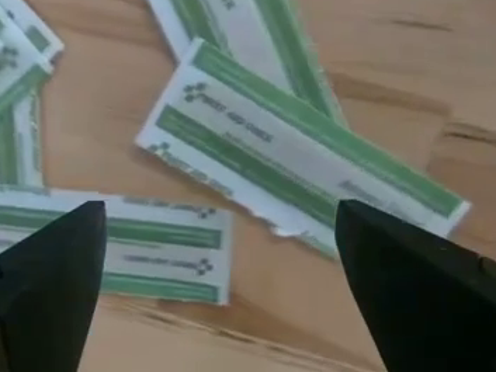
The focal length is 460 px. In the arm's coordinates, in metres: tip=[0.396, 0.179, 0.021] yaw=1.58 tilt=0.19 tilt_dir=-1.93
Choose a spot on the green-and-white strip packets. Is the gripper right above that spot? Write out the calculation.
Green-and-white strip packets: pixel (298, 146)
Spot straight below the gripper: (237, 177)
Error right in the picture: about 0.017 m
Error up in the picture: about 0.011 m
Picture right, in the arm's axes = (cos(yaw), sin(yaw)) = (cos(1.58), sin(1.58)) = (-0.009, 1.000)
Picture up, in the arm's axes = (-sin(yaw), cos(yaw)) = (-1.000, -0.009)
Move = error right * picture right + error up * picture up = 0.017 * (-0.009, 1.000) + 0.011 * (-1.000, -0.009) = (-0.011, 0.017) m
New position = tip + move = (0.396, 0.179) + (-0.011, 0.017) = (0.385, 0.196) m
Length of the move = sqrt((-0.011)^2 + 0.017^2) = 0.02025 m
Lined up (within 0.02 m)? 0.02025 >= 0.02, so no
